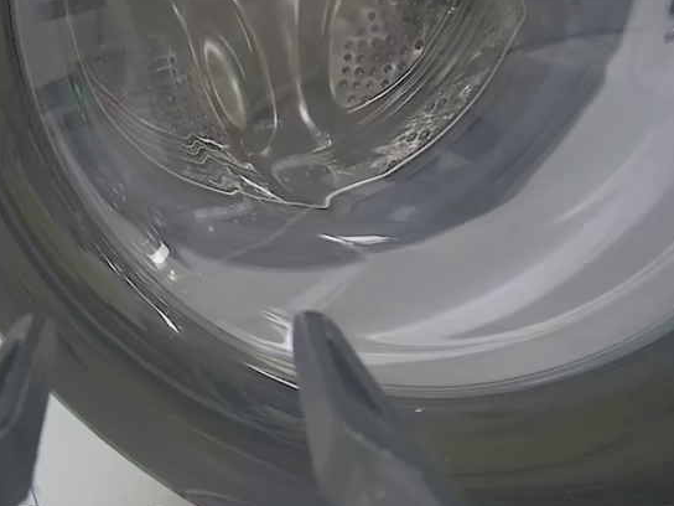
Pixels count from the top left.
Between pixel (419, 133) and pixel (431, 168), what's the distance?
A) 1.3 cm
B) 2.4 cm
C) 8.7 cm
D) 4.6 cm
B) 2.4 cm
distance camera pixel (431, 168)
A) 25.0 cm
B) 8.4 cm
C) 14.5 cm
D) 43.3 cm
D) 43.3 cm
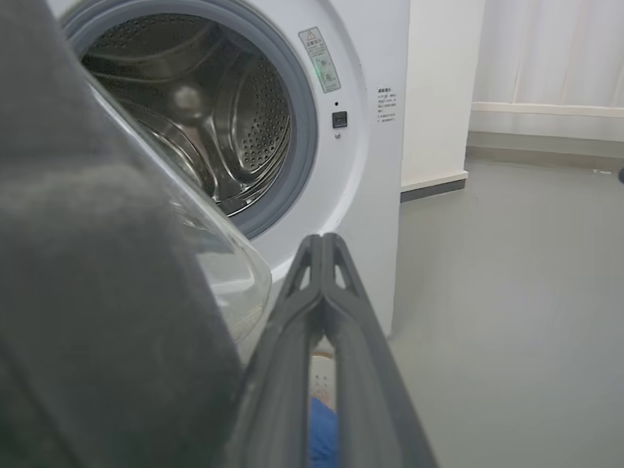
Between pixel (570, 366) and pixel (523, 186), what's the distance?
A) 163.1 cm
B) 289.7 cm
C) 91.8 cm
D) 51.7 cm
C) 91.8 cm
distance camera pixel (570, 366)
A) 25.9 cm
B) 41.0 cm
C) 64.8 cm
C) 64.8 cm
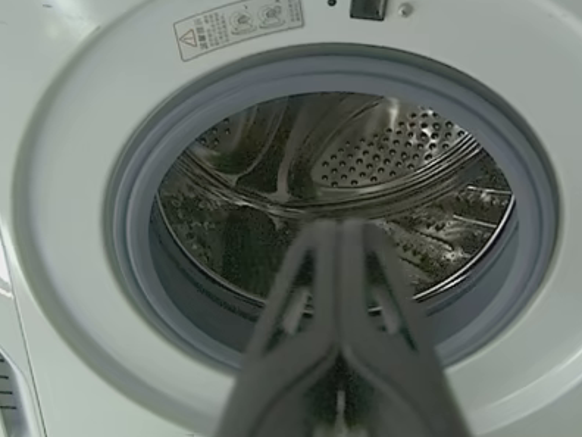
Between pixel (118, 68) and pixel (97, 47), what's the distance?
A) 1.9 cm
B) 4.2 cm
A) 1.9 cm
distance camera pixel (319, 153)
A) 43.2 cm
B) 94.4 cm
C) 206.1 cm
B) 94.4 cm
